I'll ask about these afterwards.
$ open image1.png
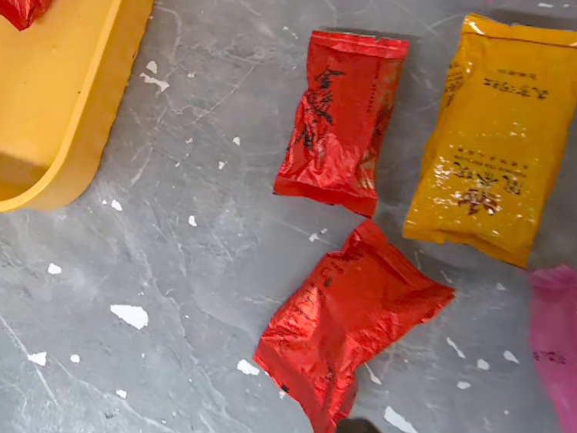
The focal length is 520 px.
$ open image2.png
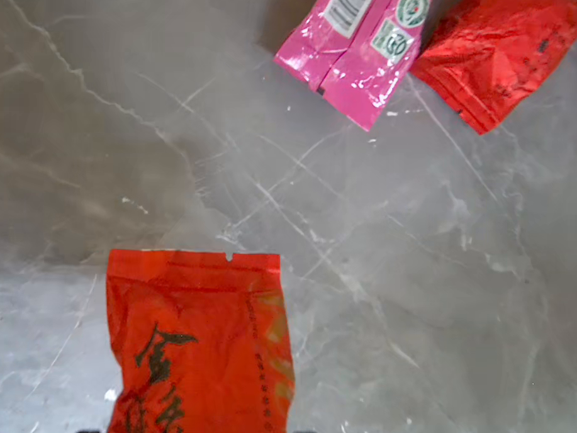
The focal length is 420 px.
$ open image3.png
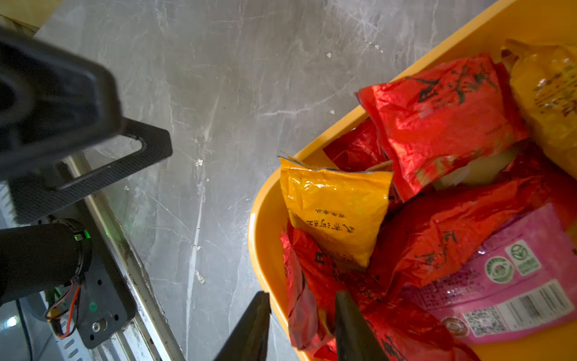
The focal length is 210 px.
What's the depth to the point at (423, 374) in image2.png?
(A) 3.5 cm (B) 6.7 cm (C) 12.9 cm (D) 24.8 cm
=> (D)
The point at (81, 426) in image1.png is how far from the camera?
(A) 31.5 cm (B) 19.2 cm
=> (A)
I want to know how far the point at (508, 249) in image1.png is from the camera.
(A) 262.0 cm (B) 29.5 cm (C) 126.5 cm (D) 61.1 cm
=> (B)
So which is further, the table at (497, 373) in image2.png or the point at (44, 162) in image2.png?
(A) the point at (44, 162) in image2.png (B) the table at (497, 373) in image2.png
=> (B)
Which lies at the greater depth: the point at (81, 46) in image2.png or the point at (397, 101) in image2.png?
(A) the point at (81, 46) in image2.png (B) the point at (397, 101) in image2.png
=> (B)
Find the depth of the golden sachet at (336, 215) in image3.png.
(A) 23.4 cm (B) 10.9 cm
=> (B)
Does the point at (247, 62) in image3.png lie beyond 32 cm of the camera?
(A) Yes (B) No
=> (B)
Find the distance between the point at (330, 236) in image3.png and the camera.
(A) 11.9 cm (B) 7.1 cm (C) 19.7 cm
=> (A)
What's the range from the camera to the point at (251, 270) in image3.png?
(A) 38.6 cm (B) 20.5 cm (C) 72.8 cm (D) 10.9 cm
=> (B)
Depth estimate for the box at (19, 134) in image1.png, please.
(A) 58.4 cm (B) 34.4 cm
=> (B)
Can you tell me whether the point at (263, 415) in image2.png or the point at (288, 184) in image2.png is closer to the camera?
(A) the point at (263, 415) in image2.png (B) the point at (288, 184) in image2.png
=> (A)
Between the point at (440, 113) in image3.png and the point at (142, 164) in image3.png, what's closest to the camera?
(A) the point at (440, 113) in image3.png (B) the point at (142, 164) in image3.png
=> (A)
